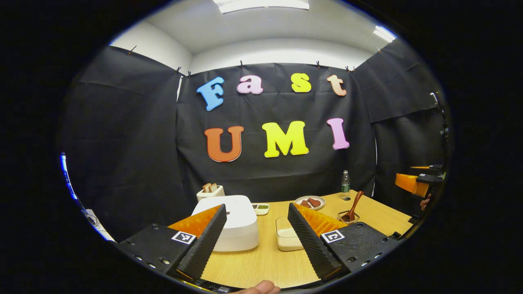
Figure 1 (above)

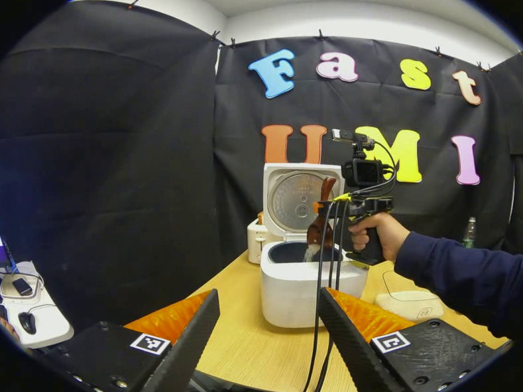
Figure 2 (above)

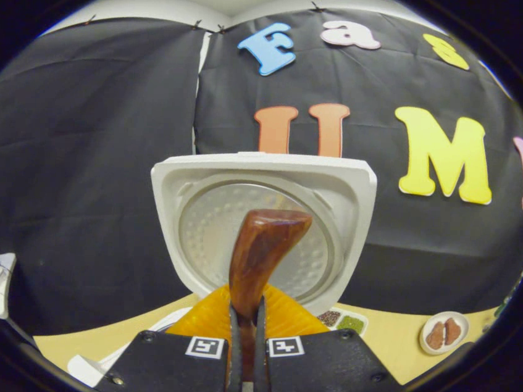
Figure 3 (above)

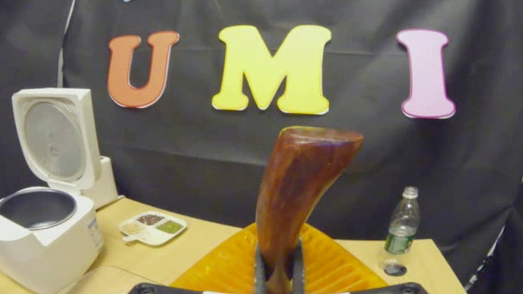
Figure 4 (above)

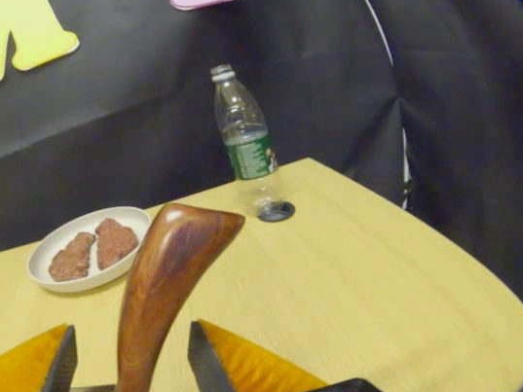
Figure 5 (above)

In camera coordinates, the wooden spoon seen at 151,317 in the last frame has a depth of 9 centimeters.
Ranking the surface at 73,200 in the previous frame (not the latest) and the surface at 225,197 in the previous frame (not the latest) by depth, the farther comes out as the surface at 225,197 in the previous frame (not the latest).
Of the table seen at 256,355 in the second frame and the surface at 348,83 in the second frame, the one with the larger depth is the surface at 348,83 in the second frame.
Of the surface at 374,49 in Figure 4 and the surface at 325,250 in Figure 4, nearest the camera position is the surface at 325,250 in Figure 4.
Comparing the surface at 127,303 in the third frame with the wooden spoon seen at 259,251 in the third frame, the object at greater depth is the surface at 127,303 in the third frame.
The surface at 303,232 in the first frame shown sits 9 centimeters from the camera.
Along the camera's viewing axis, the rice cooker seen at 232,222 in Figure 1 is 33 centimeters out.
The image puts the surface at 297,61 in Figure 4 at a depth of 68 centimeters.
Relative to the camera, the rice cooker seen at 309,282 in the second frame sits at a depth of 33 centimeters.
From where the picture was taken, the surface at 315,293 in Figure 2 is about 33 centimeters away.
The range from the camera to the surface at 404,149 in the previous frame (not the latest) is 63 centimeters.
